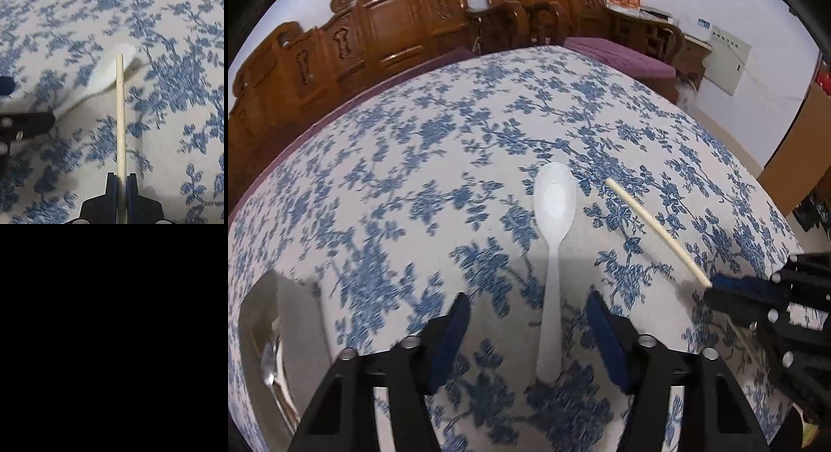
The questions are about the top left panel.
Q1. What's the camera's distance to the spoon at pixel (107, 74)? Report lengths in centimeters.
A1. 23.0 cm

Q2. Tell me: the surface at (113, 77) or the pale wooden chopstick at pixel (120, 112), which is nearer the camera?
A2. The pale wooden chopstick at pixel (120, 112)

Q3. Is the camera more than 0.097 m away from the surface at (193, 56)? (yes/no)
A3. Yes

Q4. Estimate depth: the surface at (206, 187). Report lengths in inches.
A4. 5.7 in

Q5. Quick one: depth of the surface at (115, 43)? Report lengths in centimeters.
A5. 26.7 cm

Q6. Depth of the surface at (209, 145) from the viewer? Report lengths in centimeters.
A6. 16.6 cm

